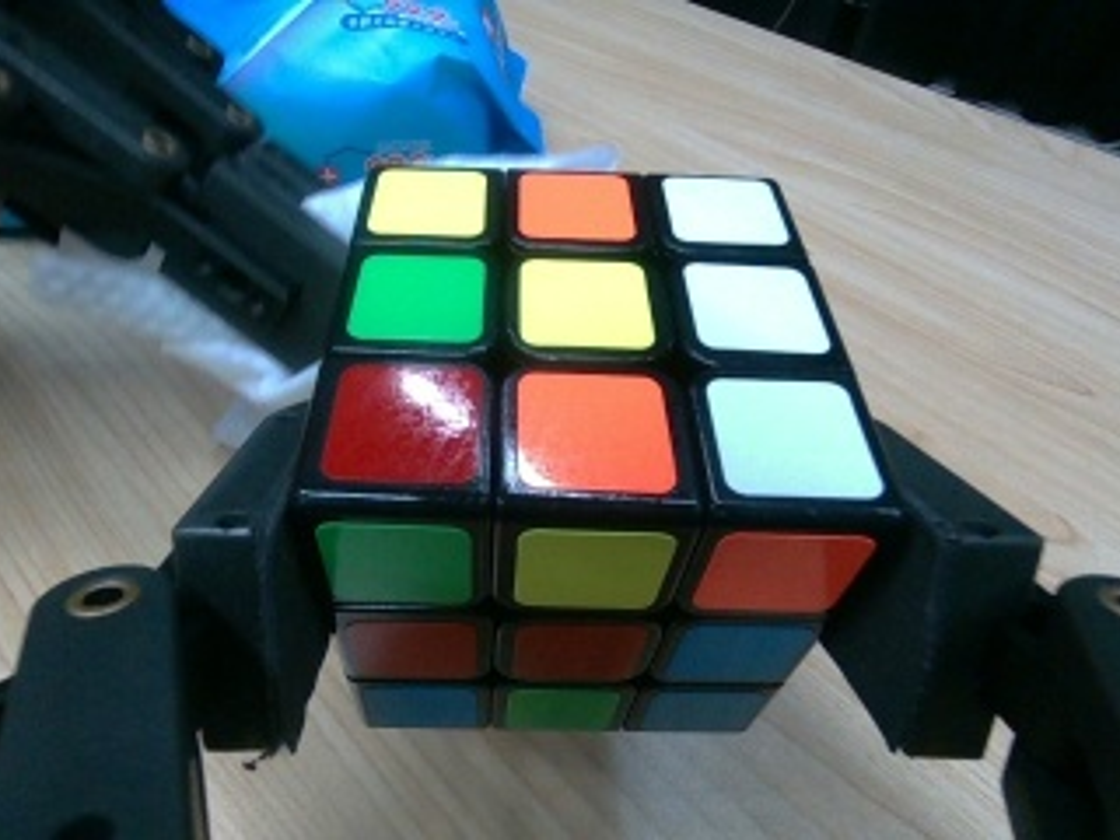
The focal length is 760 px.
The physical width of the puzzle cube @ (586, 456) comes out to 6 cm.
